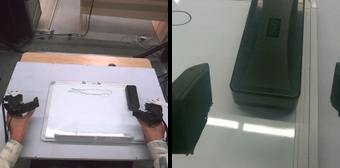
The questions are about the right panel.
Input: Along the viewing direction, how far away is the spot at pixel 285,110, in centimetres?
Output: 14.7 centimetres
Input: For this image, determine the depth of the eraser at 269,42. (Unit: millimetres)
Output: 150 millimetres
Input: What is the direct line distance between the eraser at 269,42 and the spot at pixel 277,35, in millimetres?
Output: 10 millimetres
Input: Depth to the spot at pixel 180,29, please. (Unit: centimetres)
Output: 20.2 centimetres
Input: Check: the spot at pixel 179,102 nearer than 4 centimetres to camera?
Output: No
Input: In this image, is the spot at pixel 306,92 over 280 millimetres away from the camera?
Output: No
